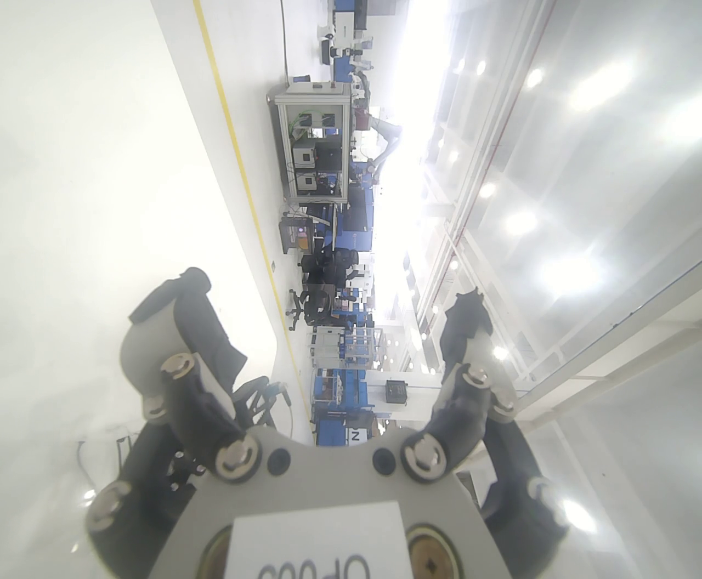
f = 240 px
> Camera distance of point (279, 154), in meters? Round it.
3.00
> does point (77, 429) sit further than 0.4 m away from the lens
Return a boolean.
false
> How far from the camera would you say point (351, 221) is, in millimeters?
3783
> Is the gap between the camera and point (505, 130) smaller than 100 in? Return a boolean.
false
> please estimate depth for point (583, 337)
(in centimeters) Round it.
310
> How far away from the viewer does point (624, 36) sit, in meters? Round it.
2.82
